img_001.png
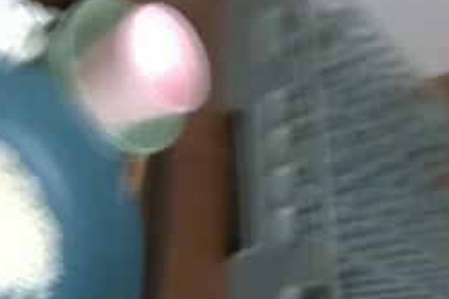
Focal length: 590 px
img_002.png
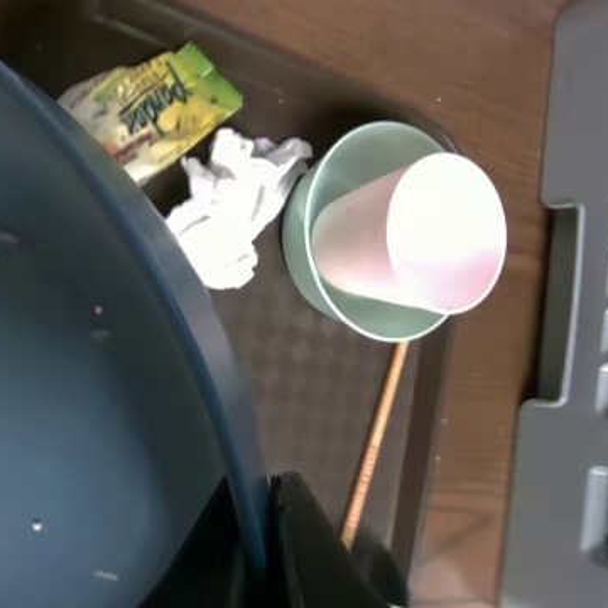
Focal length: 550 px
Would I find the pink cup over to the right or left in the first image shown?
left
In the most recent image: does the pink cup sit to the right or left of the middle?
right
